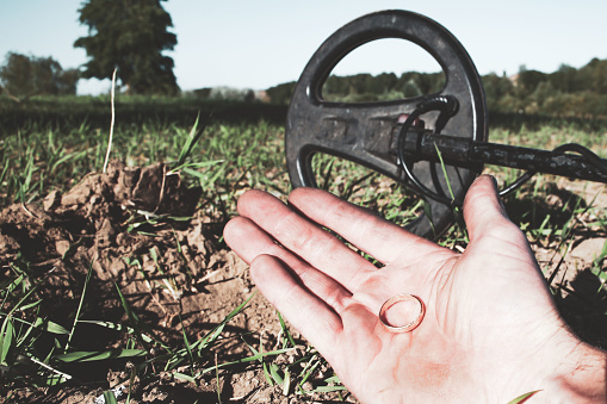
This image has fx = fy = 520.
### Quick one: point (12, 225) or point (496, 229), which is farther out from the camera? Answer in a sentence.
Between point (496, 229) and point (12, 225), the object deeper in the scene is point (12, 225).

### Estimate depth: the gold ring. Answer in a sentence.
Seen from the camera, the gold ring lies at a depth of 0.231 m.

### Is point (491, 322) less than 0.3 m away from where the picture was taken?
Yep

